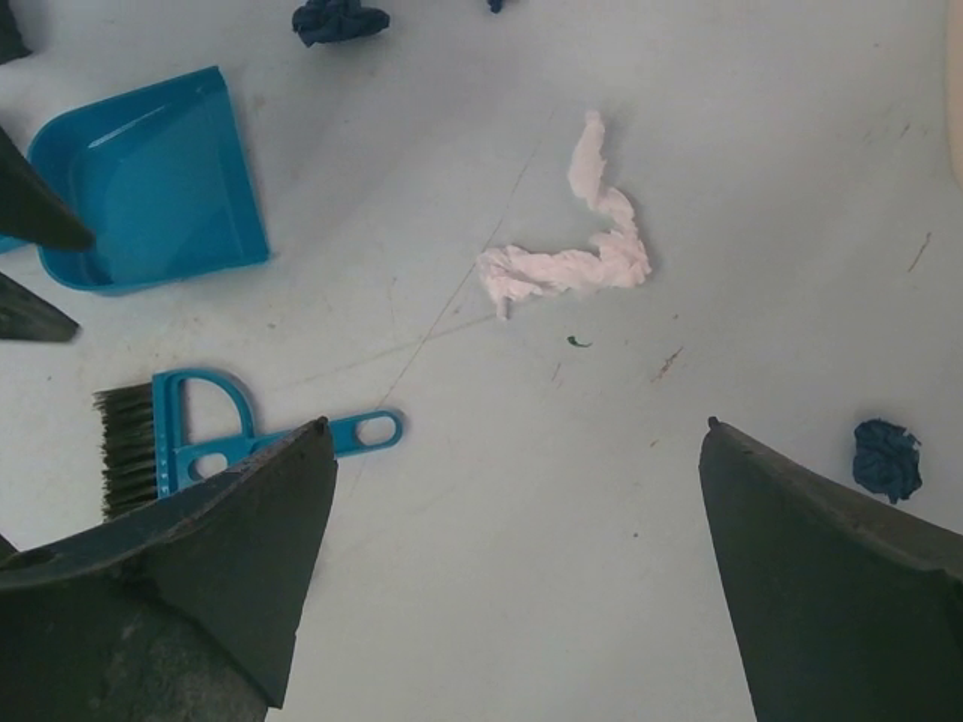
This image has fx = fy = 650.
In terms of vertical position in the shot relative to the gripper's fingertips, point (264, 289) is further up.
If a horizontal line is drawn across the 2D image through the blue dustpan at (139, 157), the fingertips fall below it.
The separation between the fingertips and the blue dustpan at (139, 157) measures 14 in.
